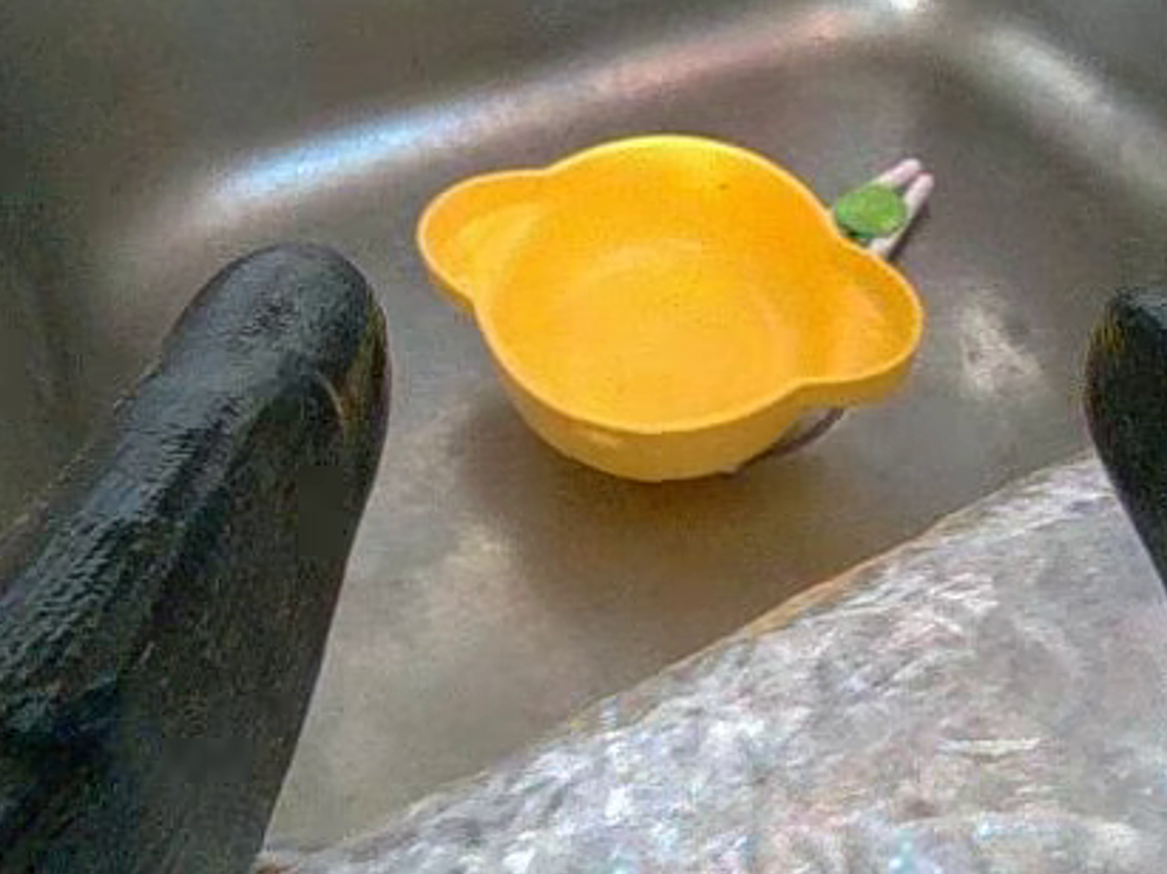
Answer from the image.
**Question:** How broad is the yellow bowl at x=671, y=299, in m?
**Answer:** Roughly 0.110 meters

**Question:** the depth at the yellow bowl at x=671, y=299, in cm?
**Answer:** Roughly 34.2 centimeters

